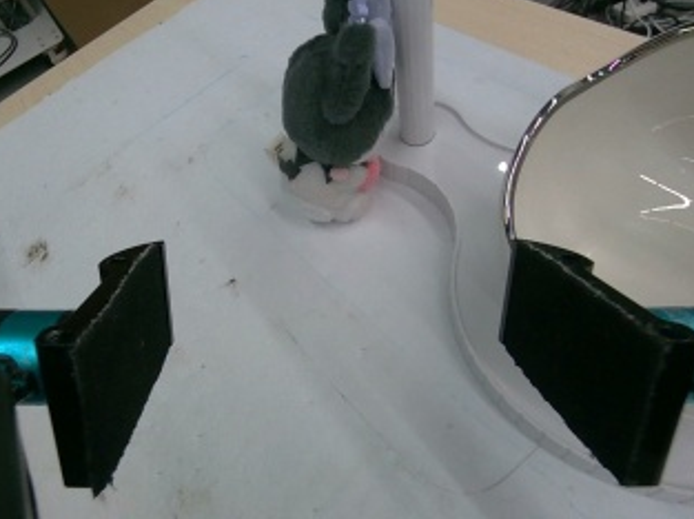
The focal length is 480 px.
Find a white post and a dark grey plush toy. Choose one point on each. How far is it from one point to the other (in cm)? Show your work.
White post: at (415, 114), depth ≈ 27.3 cm
Dark grey plush toy: at (340, 69), depth ≈ 18.5 cm
Gap across the image ≈ 5.3 cm
Depth gap = 27.3 - 18.5 = 8.8 cm
Total distance = sqrt(gap across the image^2 + depth gap^2) = sqrt(5.3^2 + 8.8^2) = 10.3 cm
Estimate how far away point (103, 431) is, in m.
0.075
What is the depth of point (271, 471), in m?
0.220
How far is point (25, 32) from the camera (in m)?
1.778
